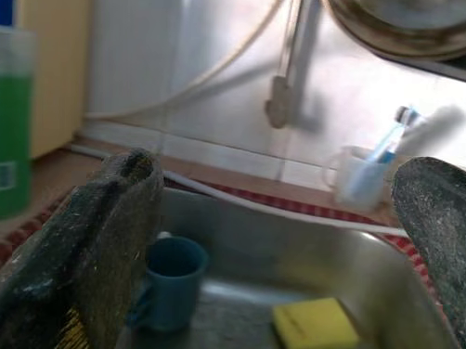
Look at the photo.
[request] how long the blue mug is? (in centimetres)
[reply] 11.5 centimetres or so.
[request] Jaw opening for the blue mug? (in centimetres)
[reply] I'd estimate 5.9 centimetres.
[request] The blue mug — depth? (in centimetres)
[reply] The depth is 42.0 centimetres.
